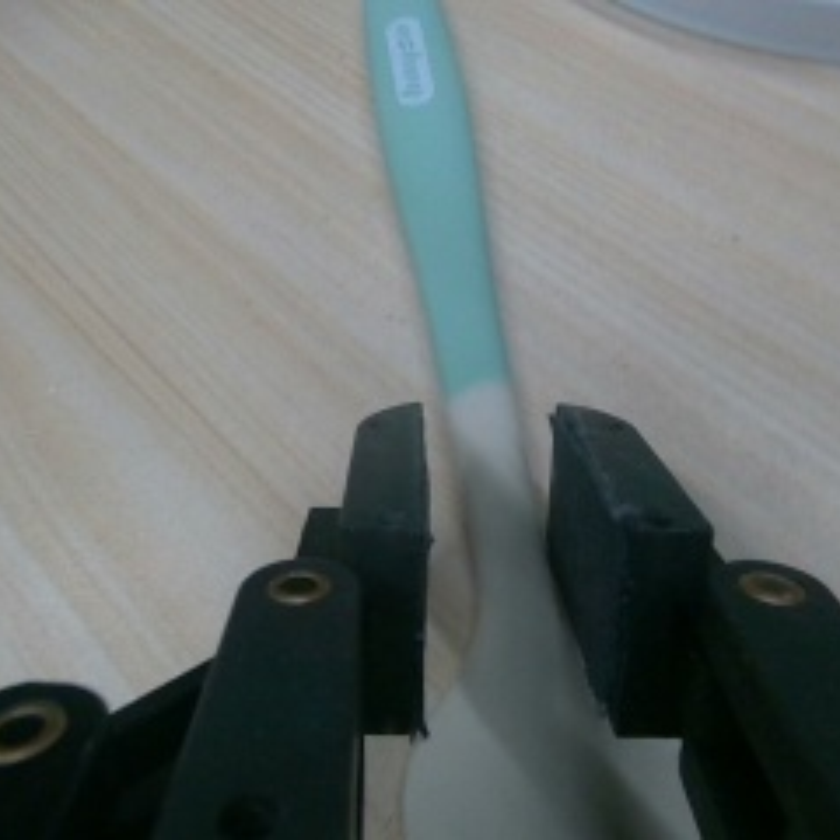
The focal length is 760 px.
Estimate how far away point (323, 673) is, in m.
0.058
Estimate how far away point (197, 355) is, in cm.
13.8
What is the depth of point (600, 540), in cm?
7.7
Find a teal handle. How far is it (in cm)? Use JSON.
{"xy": [421, 106], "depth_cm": 14.5}
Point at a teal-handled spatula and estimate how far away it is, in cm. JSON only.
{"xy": [523, 771], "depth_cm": 8.6}
